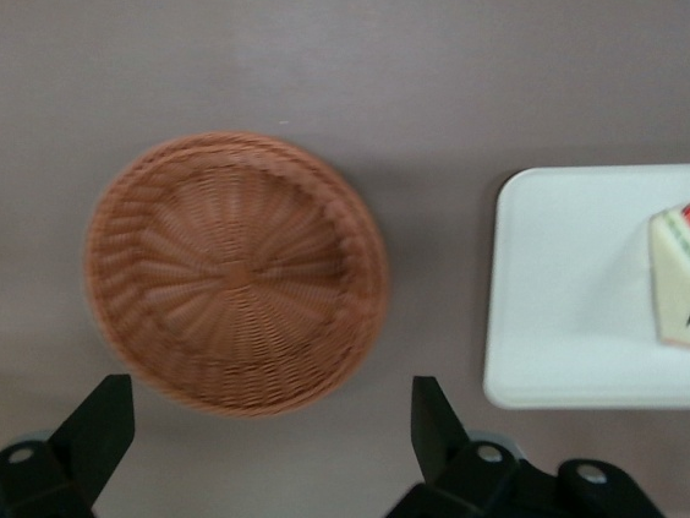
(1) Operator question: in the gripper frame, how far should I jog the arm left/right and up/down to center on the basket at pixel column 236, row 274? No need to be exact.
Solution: Move the gripper 0.06 metres to the left and 0.05 metres down.
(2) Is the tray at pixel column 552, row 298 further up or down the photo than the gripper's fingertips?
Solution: In the photo, the tray at pixel column 552, row 298 appears further up.
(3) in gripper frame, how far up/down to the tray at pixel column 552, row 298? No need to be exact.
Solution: The up/down move of the end effector in its own frame that lines it up with the tray at pixel column 552, row 298 is 0.07 metres down.
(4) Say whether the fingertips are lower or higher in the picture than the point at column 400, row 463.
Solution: In the picture, the fingertips appear higher than the point at column 400, row 463.
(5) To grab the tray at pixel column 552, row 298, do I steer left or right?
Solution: Right.
